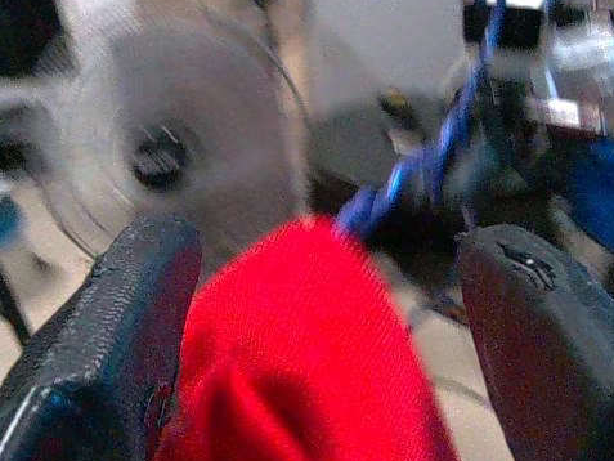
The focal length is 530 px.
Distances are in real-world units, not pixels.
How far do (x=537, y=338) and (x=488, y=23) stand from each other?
24.1 centimetres

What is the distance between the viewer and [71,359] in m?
0.06

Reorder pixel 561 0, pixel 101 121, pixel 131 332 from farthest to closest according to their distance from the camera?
pixel 101 121, pixel 561 0, pixel 131 332

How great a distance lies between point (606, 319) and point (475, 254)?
0.03 meters

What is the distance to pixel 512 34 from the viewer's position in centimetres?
27.4

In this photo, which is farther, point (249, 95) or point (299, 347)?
point (249, 95)

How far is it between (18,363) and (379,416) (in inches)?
2.41

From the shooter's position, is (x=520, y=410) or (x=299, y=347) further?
(x=299, y=347)

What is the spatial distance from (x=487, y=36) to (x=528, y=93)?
0.04m

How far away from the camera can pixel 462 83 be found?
0.29 meters

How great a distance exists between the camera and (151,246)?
0.264ft

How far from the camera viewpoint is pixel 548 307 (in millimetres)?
72

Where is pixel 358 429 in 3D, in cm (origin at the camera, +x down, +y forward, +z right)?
(3.5, 9.3, 0.9)

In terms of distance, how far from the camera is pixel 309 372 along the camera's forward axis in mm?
98

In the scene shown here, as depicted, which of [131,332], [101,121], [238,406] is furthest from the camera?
[101,121]

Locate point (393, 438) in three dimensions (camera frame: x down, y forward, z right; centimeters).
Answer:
(3.6, 9.4, 1.5)

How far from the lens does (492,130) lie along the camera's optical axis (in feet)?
0.88

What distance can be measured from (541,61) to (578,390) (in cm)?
27.0

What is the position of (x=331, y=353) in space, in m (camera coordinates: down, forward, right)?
(0.024, 0.102, 0.004)

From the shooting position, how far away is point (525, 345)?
0.08m

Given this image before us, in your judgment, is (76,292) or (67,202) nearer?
(76,292)

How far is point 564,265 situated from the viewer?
7.9 centimetres

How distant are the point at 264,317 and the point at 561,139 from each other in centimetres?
23.1
